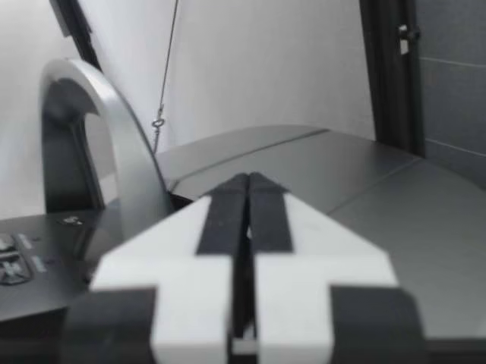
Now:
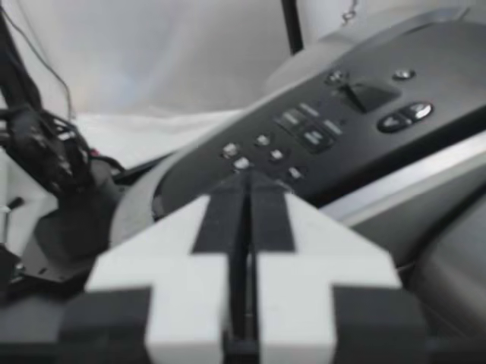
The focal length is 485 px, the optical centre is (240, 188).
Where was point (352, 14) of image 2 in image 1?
[161, 121]
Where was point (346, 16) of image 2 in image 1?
[156, 123]
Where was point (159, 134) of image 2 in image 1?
out of view
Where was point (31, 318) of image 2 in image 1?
out of view
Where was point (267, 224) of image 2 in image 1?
on the gripper
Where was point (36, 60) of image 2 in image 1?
out of view
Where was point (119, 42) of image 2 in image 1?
out of view
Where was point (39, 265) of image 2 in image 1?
out of view
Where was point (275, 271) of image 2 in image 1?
moved
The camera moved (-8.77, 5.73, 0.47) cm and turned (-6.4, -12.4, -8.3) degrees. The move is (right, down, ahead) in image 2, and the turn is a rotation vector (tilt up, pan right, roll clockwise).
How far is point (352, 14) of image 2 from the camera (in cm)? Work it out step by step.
In image 1: (161, 121)
Lens distortion: small
Corrected for the turn = (161, 121) rotated by (6.4, 12.4, 8.3) degrees = (280, 62)
Disparity in x = 280 - 352 = -72 px
Pixels from centre = 280 - 240 = 40 px
Depth = (focal length * move right - pixels from centre * move ahead) / disparity = (485 * (-8.77) - 40 * 0.47) / (-72) = (-4253.45 - 18.8) / (-72) = -4272.25 / (-72) = 59.3 cm
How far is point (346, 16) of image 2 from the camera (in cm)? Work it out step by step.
In image 1: (156, 123)
Lens distortion: small
Corrected for the turn = (156, 123) rotated by (6.4, 12.4, 8.3) degrees = (275, 64)
Disparity in x = 275 - 346 = -71 px
Pixels from centre = 275 - 240 = 35 px
Depth = (focal length * move right - pixels from centre * move ahead) / disparity = (485 * (-8.77) - 35 * 0.47) / (-71) = (-4253.45 - 16.45) / (-71) = -4269.9 / (-71) = 60.1 cm
